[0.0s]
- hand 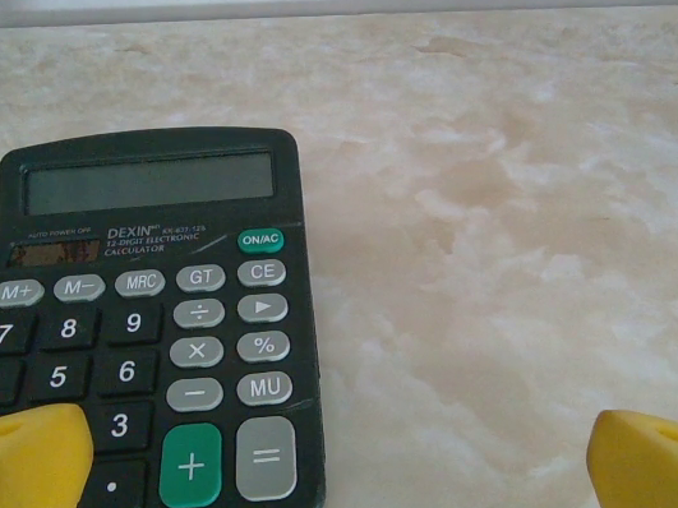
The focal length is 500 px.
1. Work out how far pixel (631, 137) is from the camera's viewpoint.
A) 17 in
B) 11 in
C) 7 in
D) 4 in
B)
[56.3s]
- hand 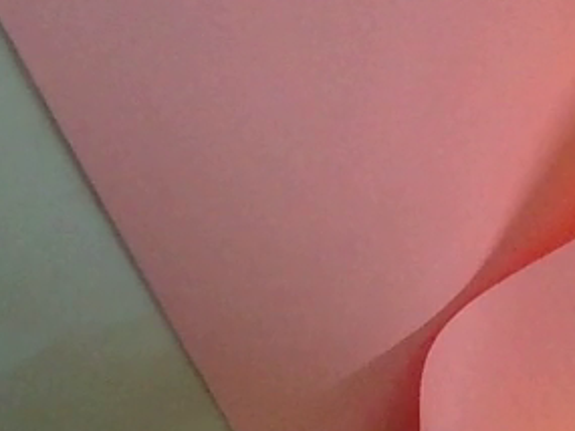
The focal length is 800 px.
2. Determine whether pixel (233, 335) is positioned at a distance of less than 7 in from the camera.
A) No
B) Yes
B)
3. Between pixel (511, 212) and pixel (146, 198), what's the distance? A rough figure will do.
2 in.
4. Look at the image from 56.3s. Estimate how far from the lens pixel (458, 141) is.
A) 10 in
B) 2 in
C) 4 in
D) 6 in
C)
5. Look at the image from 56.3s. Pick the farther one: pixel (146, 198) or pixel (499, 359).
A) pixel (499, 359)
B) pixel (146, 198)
A)
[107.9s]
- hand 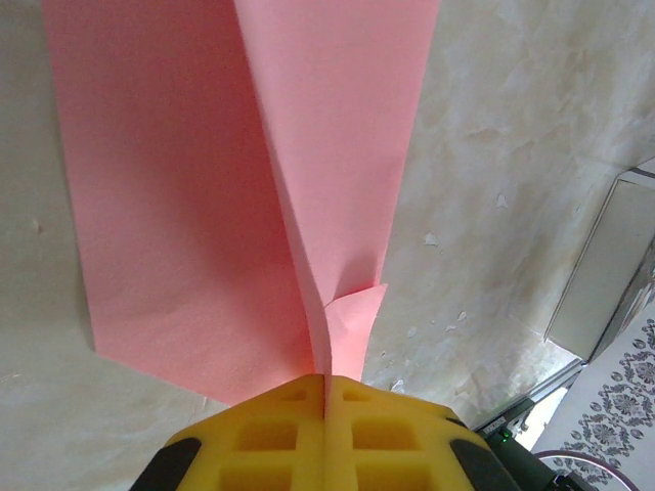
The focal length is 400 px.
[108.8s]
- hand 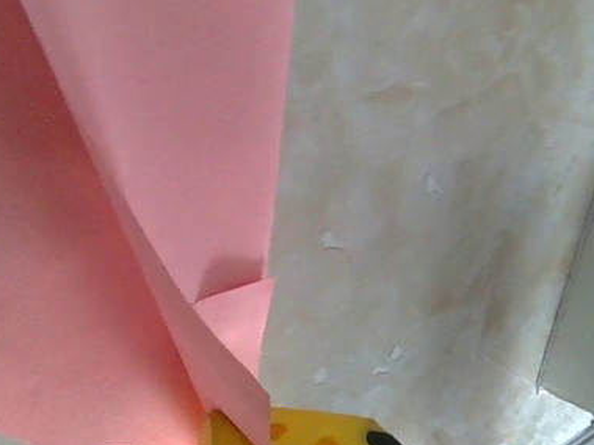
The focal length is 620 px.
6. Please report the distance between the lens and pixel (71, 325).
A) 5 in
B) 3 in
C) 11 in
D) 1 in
A)
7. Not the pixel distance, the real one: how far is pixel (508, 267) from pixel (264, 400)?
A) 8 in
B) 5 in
A)
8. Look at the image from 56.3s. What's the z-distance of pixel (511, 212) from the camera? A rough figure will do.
4 in.
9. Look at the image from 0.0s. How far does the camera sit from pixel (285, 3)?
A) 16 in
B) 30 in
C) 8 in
A)
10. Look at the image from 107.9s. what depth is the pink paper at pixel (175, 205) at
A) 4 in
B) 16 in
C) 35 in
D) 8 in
A)
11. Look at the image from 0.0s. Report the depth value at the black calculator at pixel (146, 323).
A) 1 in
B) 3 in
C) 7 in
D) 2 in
C)
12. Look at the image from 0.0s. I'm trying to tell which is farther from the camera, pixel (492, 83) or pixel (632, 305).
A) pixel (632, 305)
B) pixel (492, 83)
B)
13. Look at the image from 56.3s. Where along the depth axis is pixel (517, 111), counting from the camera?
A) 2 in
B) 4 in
B)
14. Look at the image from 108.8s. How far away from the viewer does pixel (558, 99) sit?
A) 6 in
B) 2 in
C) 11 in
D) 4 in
C)
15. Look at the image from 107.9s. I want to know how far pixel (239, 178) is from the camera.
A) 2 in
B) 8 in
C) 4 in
C)
